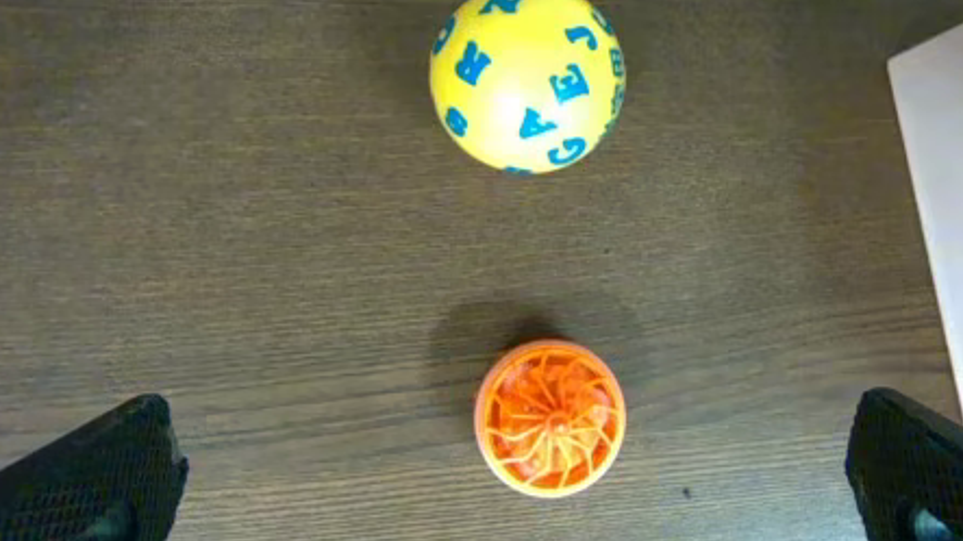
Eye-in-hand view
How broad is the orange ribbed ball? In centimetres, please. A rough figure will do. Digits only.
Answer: 5
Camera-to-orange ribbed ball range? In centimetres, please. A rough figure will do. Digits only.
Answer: 24
